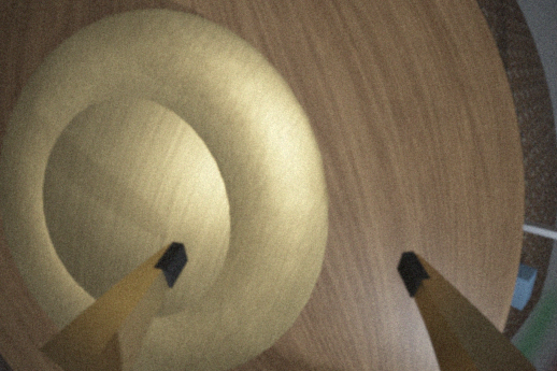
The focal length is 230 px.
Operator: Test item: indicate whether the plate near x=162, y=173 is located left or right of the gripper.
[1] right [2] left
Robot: 2
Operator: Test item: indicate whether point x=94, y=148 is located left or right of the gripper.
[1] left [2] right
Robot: 1
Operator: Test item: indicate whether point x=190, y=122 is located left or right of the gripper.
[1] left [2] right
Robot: 1
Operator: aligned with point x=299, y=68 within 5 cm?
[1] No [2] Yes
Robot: 1
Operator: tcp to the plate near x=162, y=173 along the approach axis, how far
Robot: 1.6 cm
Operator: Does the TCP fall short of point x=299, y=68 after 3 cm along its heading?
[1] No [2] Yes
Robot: 2
